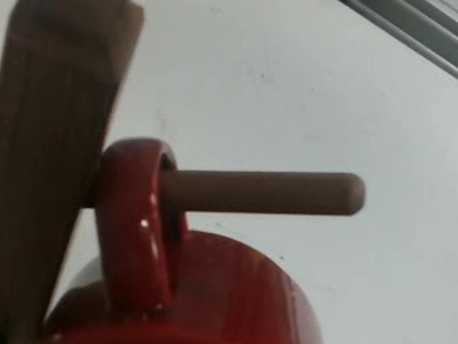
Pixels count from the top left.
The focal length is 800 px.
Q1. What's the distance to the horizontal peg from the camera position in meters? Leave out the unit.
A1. 0.174

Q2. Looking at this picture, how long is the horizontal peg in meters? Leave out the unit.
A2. 0.043

